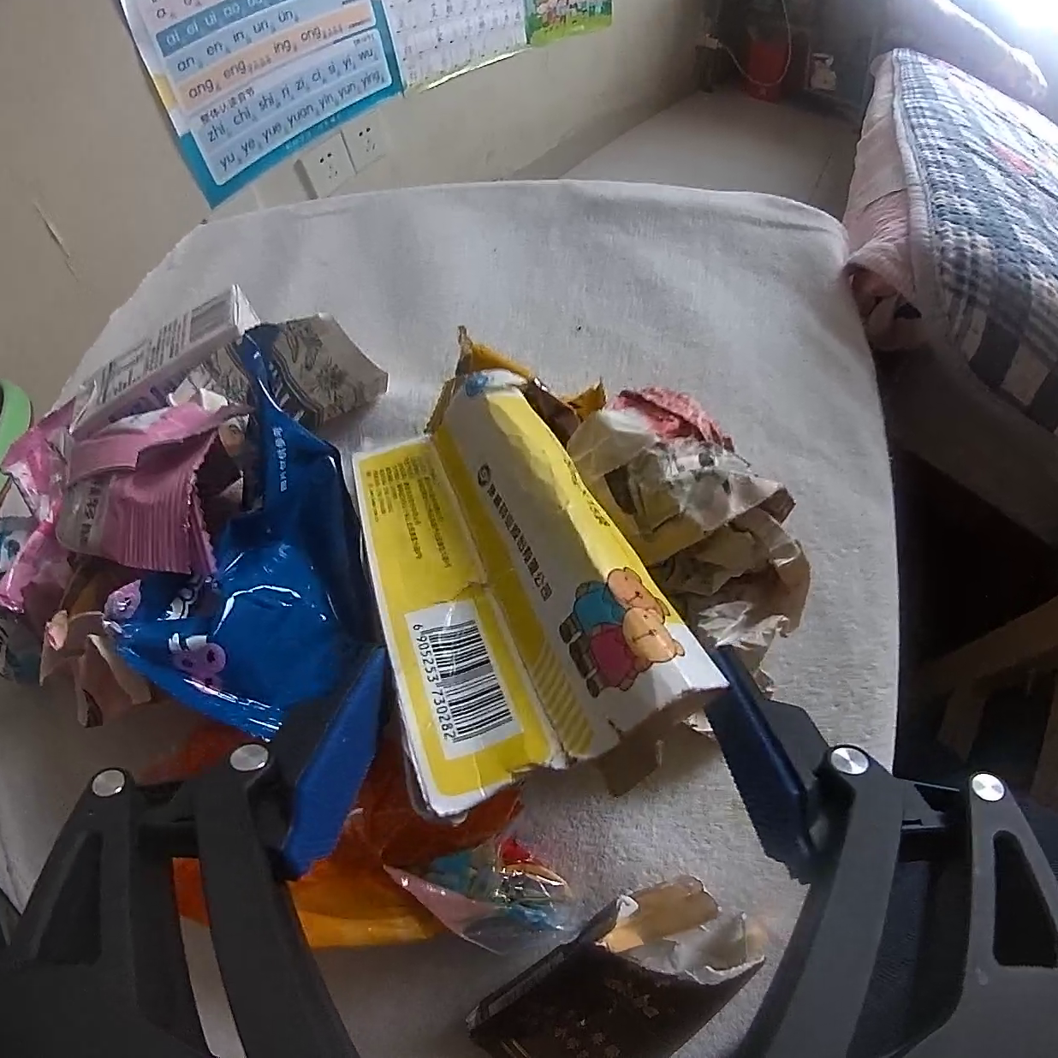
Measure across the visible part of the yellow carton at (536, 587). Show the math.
True span: about 5.8 cm
Edge pixels: (397, 685), (618, 531)
Apparent span = sqrt((618 - 397)^2 + (685 - 531)^2) = 269 px
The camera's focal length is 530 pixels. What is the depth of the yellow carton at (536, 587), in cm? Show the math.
Distance from the camera = focal length * true span / apparent span = 530 * 5.8 / 269 = 11.4 cm
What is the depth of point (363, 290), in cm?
26.6
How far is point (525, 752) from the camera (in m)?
0.09
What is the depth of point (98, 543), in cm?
10.5
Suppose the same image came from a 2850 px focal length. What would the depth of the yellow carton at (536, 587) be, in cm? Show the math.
Distance from the camera = focal length * true span / apparent span = 2850 * 5.8 / 269 = 61.4 cm
